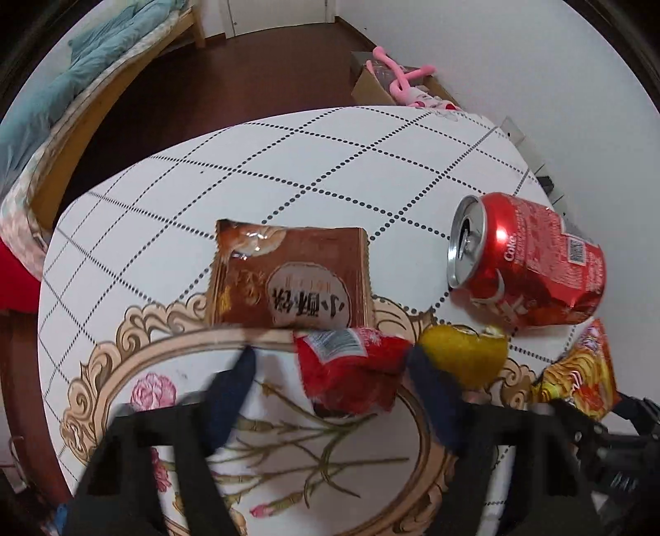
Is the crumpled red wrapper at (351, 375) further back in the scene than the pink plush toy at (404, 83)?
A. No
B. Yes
A. No
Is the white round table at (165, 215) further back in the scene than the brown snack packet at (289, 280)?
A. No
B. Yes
B. Yes
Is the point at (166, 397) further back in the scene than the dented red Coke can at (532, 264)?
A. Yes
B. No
A. Yes
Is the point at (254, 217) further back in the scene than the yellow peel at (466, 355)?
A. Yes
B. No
A. Yes
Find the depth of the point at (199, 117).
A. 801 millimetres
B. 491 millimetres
A. 801 millimetres
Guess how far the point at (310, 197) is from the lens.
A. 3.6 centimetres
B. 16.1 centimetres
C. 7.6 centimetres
B. 16.1 centimetres
